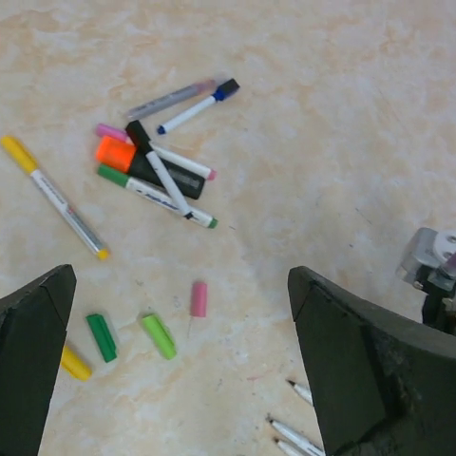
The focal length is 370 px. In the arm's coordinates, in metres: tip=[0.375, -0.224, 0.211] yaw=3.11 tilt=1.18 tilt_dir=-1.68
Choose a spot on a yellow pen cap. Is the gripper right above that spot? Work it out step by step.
Yellow pen cap: pixel (16, 149)
Going straight down, the gripper lands at: (144, 313)
Error right in the picture ≈ -0.120 m
Error up in the picture ≈ 0.138 m
Picture right, in the arm's axes = (cos(yaw), sin(yaw)) = (cos(3.11), sin(3.11)) = (-1.000, 0.032)
Picture up, in the arm's axes = (-sin(yaw), cos(yaw)) = (-0.032, -1.000)
Move = error right · picture right + error up · picture up = -0.120 · (-1.000, 0.032) + 0.138 · (-0.032, -1.000) = (0.116, -0.142) m
Target = tip + move = (0.375, -0.224) + (0.116, -0.142) = (0.491, -0.366) m
Distance to move = √(0.116² + (-0.142)²) = 0.183 m
Lined up (within 0.02 m)? 0.183 ≥ 0.02, so no
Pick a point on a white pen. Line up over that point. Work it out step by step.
White pen: pixel (286, 431)
Going straight down, the gripper lands at: (144, 313)
Error right in the picture ≈ 0.129 m
Error up in the picture ≈ -0.101 m
Picture right, in the arm's axes = (cos(yaw), sin(yaw)) = (cos(3.11), sin(3.11)) = (-1.000, 0.032)
Picture up, in the arm's axes = (-sin(yaw), cos(yaw)) = (-0.032, -1.000)
Move = error right · picture right + error up · picture up = 0.129 · (-1.000, 0.032) + (-0.101) · (-0.032, -1.000) = (-0.126, 0.105) m
Target = tip + move = (0.375, -0.224) + (-0.126, 0.105) = (0.249, -0.119) m
Distance to move = √((-0.126)² + 0.105²) = 0.164 m
Lined up to begin with (within 0.02 m)? 0.164 ≥ 0.02, so no
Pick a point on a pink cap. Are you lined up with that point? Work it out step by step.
Pink cap: pixel (199, 287)
Going straight down, the gripper lands at: (144, 313)
Error right in the picture ≈ 0.050 m
Error up in the picture ≈ 0.025 m
Picture right, in the arm's axes = (cos(yaw), sin(yaw)) = (cos(3.11), sin(3.11)) = (-1.000, 0.032)
Picture up, in the arm's axes = (-sin(yaw), cos(yaw)) = (-0.032, -1.000)
Move = error right · picture right + error up · picture up = 0.050 · (-1.000, 0.032) + 0.025 · (-0.032, -1.000) = (-0.051, -0.023) m
Target = tip + move = (0.375, -0.224) + (-0.051, -0.023) = (0.324, -0.247) m
Distance to move = √((-0.051)² + (-0.023)²) = 0.056 m
Lined up (within 0.02 m)? 0.056 ≥ 0.02, so no
